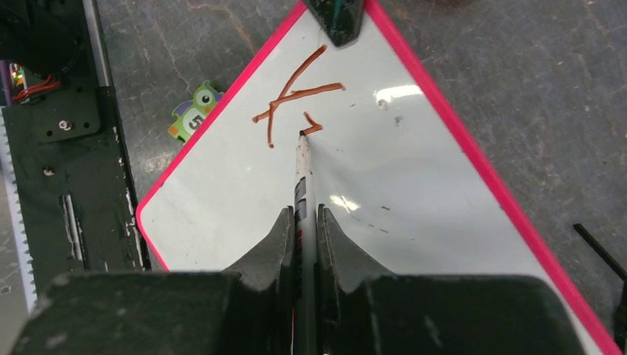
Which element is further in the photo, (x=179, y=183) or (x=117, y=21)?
(x=117, y=21)

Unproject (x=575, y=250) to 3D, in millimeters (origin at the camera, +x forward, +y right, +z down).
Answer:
(349, 291, 79)

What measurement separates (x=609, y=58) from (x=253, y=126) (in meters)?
0.42

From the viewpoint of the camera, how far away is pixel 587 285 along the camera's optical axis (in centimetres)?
34.7

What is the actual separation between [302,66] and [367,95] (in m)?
0.04

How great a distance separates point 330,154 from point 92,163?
0.996ft

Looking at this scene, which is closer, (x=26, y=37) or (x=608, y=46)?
(x=26, y=37)

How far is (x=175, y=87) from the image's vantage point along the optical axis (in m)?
0.35

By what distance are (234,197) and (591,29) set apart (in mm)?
439

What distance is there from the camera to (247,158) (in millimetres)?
209

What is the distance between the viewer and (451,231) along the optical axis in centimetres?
15.2

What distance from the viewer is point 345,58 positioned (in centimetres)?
15.4

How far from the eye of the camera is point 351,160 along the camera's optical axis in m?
0.17

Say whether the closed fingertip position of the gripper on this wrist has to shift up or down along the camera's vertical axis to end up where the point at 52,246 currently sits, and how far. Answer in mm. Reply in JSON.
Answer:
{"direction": "down", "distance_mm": 56}

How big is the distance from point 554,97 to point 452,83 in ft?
0.39

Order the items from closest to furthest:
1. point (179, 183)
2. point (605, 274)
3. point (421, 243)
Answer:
point (421, 243) < point (179, 183) < point (605, 274)

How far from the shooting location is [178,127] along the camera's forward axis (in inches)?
13.17

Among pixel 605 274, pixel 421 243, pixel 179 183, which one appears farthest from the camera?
pixel 605 274

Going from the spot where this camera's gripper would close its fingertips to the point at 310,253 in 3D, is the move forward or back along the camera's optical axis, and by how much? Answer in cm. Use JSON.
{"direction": "back", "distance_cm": 5.9}

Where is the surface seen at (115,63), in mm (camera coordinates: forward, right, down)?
(355, -220, -129)

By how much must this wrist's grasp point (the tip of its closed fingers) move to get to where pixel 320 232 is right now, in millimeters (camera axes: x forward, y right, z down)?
(-41, 4, 1)

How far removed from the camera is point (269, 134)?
192 millimetres

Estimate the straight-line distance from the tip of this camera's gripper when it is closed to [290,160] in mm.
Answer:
51

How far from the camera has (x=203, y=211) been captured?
251mm

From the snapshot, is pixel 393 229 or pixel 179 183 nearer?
pixel 393 229

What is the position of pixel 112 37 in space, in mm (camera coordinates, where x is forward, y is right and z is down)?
(357, -225, -159)

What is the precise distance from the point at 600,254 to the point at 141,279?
0.45 metres
